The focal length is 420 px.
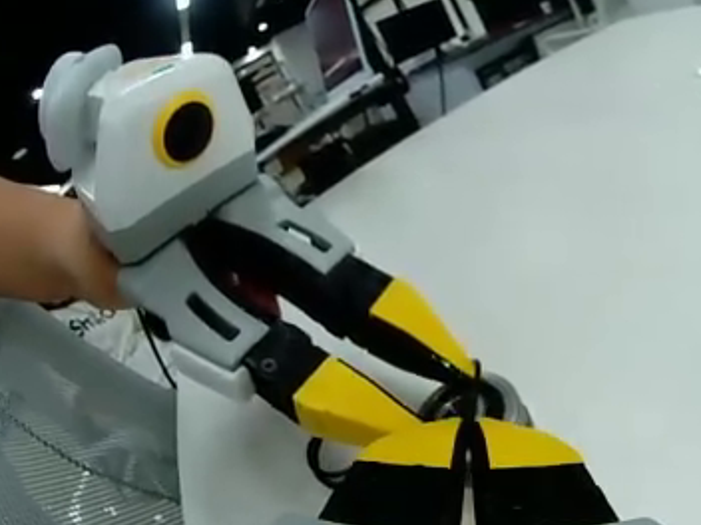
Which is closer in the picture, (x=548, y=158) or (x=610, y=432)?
(x=610, y=432)

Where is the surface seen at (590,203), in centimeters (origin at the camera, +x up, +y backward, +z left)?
(3.5, -23.1, -14.9)

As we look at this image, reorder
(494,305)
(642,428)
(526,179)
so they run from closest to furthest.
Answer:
(642,428) < (494,305) < (526,179)

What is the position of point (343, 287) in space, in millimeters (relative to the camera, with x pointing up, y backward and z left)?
(-9, -157, 3)

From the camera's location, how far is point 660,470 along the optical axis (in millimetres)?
92

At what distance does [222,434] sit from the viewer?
24.8cm

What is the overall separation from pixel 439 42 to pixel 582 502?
9.223 feet

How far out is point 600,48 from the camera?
23.65 inches

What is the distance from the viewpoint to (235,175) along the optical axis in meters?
0.17

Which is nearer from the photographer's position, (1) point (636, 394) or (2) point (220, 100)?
(1) point (636, 394)

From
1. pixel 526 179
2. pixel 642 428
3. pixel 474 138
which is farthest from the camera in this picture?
pixel 474 138

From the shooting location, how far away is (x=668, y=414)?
10.4 cm

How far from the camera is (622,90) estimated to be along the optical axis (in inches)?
14.25

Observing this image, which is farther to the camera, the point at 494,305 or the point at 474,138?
the point at 474,138

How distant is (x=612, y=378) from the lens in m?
0.13

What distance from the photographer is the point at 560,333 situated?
166mm

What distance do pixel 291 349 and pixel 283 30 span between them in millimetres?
4962

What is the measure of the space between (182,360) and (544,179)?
0.902ft

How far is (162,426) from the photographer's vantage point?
0.32m

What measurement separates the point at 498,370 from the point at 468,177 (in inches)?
9.74

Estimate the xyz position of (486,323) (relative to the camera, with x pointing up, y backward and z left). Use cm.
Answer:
(-3.1, -20.2, -6.7)

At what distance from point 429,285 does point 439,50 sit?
2602 millimetres

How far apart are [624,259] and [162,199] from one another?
0.20m
